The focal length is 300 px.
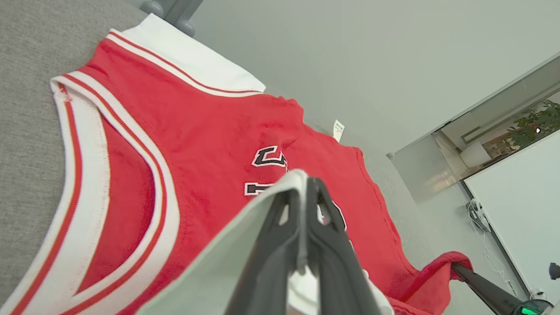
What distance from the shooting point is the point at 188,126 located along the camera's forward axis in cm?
24.7

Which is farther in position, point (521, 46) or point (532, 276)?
point (532, 276)

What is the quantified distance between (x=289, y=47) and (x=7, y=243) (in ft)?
2.223

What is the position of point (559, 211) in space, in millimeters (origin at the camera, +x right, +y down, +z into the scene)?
(2652, 513, 2631)

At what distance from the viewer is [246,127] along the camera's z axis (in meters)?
0.291

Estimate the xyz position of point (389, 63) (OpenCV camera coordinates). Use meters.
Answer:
(0.304, -0.261, 0.825)

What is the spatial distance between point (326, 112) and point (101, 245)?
835mm

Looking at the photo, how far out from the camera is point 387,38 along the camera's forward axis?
759 millimetres

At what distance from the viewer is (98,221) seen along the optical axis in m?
0.162

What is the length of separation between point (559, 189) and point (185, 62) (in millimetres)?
3704

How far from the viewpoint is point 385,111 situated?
3.269ft

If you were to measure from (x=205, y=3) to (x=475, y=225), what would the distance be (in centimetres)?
333.6

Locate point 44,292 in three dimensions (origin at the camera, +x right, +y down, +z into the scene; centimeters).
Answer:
(-10.5, 6.1, 13.2)

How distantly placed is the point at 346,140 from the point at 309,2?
1.034ft

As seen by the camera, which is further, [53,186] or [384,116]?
[384,116]

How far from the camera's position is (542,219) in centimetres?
269.4

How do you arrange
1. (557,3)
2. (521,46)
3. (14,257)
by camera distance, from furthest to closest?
(521,46) > (557,3) > (14,257)

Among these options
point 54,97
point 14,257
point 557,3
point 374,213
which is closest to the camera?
point 14,257

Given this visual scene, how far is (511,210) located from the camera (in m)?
2.906

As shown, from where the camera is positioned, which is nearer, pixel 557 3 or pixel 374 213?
pixel 374 213

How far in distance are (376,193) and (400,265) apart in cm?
12.2

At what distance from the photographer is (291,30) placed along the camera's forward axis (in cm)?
68.5

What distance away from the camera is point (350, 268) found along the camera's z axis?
71mm
